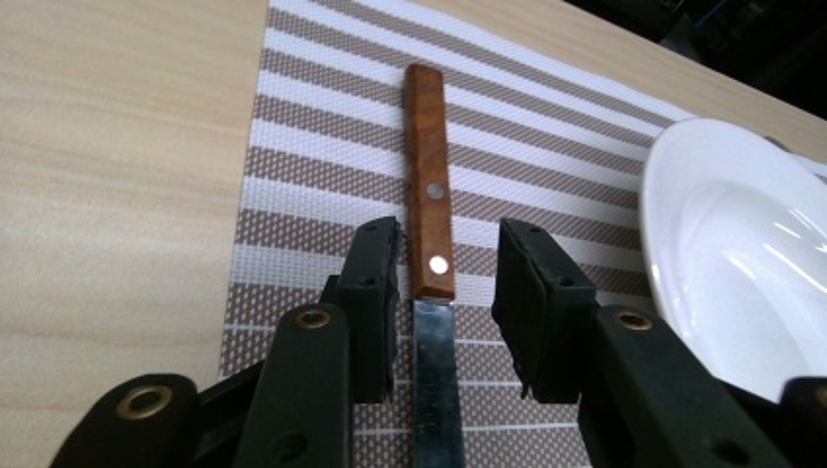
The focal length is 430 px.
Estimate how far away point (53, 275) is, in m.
0.098
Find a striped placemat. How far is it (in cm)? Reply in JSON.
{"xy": [552, 129], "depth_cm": 20.6}
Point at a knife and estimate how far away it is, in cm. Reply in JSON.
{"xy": [437, 418], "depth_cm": 9.6}
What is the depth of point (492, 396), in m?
0.129
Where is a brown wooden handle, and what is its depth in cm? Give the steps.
Location: (426, 141)
Edges: (411, 183), (448, 181)
Apparent size = sqrt((448 - 411)^2 + (183 - 181)^2) = 37 px
Physical size: about 1.3 cm
Depth = focal length * physical size / apparent size = 430 * 1.3 / 37 = 15.1 cm
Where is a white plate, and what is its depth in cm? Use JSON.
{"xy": [734, 201], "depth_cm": 20.3}
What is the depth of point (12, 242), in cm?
9.7
